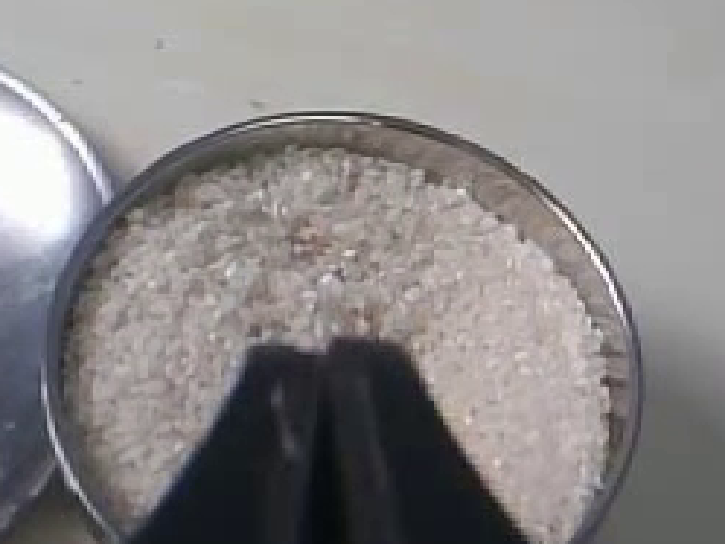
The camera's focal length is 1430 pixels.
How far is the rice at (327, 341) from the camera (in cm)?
34.0
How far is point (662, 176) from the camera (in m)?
0.46
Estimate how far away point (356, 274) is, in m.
0.37
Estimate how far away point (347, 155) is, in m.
0.38
